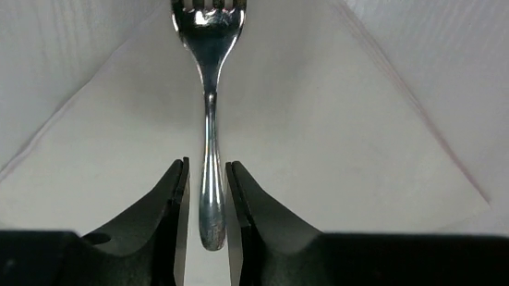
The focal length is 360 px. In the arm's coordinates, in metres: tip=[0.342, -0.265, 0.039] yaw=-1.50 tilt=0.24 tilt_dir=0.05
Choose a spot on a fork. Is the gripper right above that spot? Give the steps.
Fork: pixel (208, 31)
Spot straight below the gripper: (206, 136)
Error right in the image ≈ 0.001 m
Error up in the image ≈ 0.052 m
Image right, in the arm's axes = (cos(yaw), sin(yaw)) = (cos(-1.50), sin(-1.50)) = (0.071, -0.997)
Image up, in the arm's axes = (-sin(yaw), cos(yaw)) = (0.997, 0.071)
Move = error right * image right + error up * image up = 0.001 * (0.071, -0.997) + 0.052 * (0.997, 0.071) = (0.052, 0.003) m
Target = tip + move = (0.342, -0.265) + (0.052, 0.003) = (0.394, -0.262) m
Length of the move = sqrt(0.052^2 + 0.003^2) = 0.052 m
Lined up (within 0.02 m)? 0.052 >= 0.02, so no
